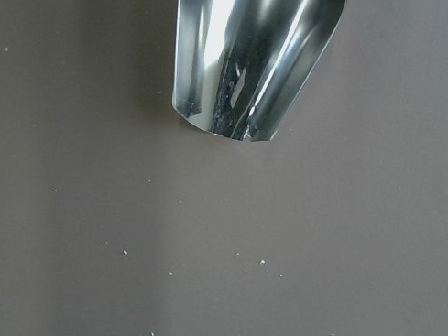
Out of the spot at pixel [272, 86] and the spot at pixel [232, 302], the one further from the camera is the spot at pixel [232, 302].
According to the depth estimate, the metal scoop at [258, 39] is 0.266 meters from the camera.
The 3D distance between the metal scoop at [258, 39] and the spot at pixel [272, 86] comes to 0.031 meters.
